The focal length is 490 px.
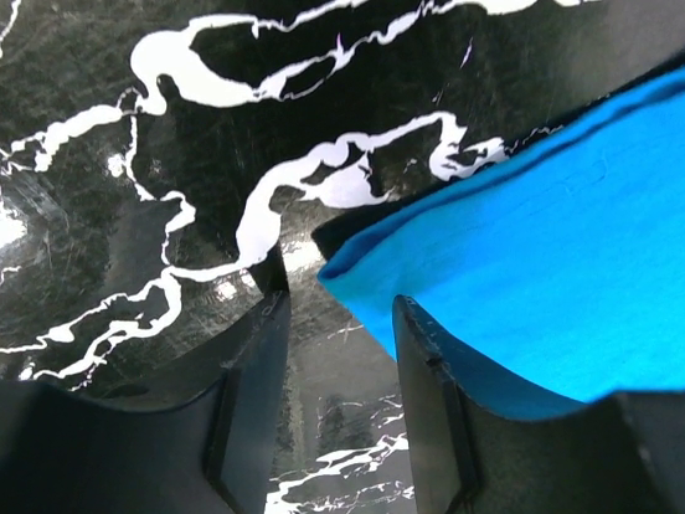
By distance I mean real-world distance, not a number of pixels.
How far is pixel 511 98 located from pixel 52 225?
121mm

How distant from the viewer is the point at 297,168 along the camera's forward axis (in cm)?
12.3

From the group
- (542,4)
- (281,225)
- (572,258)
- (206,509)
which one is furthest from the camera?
(572,258)

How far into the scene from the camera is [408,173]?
0.421 feet

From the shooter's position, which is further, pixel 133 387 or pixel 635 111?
pixel 635 111

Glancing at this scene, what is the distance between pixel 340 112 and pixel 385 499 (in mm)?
209

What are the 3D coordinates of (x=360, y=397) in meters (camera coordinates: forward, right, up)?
(0.190, 0.007, -0.055)

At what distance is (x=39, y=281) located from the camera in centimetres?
13.4

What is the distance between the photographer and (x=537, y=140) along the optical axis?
12.8 cm

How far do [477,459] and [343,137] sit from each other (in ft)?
0.267

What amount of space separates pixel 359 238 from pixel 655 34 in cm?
9.0

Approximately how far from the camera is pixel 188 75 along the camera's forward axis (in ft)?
0.344

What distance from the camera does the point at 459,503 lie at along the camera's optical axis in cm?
7.1

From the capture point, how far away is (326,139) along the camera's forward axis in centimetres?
11.9

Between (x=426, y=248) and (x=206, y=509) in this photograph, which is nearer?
(x=206, y=509)

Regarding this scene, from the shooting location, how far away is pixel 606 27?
11.1 centimetres

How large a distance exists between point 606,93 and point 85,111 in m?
0.126

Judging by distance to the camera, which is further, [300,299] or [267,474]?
[300,299]

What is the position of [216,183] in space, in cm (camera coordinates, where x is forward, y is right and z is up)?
(12.2, -3.2, 1.9)

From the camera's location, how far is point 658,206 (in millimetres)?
146

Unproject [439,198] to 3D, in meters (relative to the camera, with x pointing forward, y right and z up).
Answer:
(0.134, 0.027, 0.016)

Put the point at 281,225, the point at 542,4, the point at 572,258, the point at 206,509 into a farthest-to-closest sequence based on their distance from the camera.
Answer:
the point at 572,258 → the point at 281,225 → the point at 542,4 → the point at 206,509

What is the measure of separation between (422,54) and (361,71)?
0.047ft
